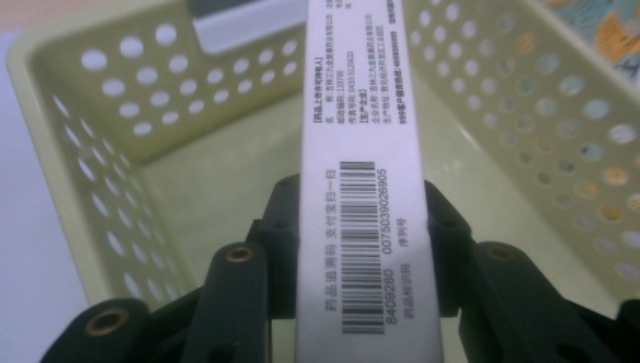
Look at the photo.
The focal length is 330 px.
**Question:** Out of pixel (233, 177) and pixel (402, 217), which one is the farther away? Answer in a sentence.
**Answer:** Pixel (233, 177) is deeper.

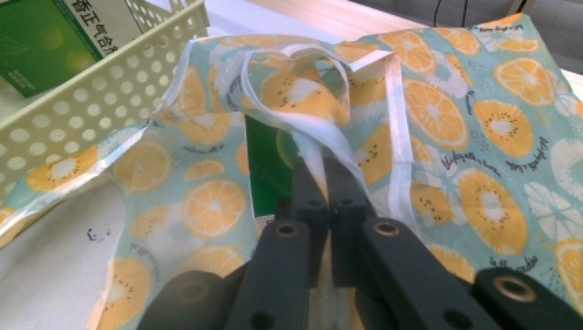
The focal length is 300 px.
**Question:** Out of pixel (15, 109) and the basket near (102, 90), which one is the farther away? Answer in a sentence.
**Answer:** Pixel (15, 109) is deeper.

